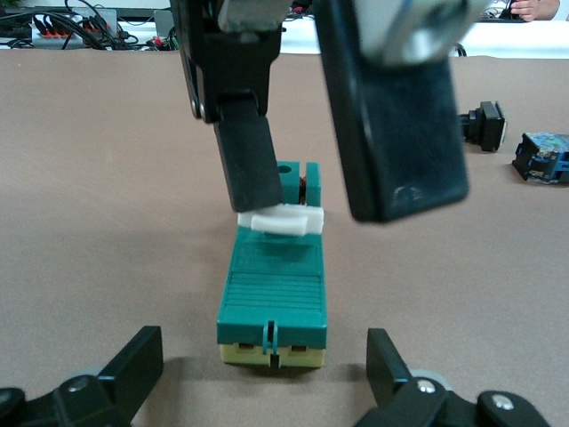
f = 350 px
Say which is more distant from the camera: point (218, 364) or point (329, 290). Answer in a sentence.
The more distant is point (329, 290).
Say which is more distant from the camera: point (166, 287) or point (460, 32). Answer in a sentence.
The more distant is point (166, 287).
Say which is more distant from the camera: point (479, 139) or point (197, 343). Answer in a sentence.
The more distant is point (479, 139).
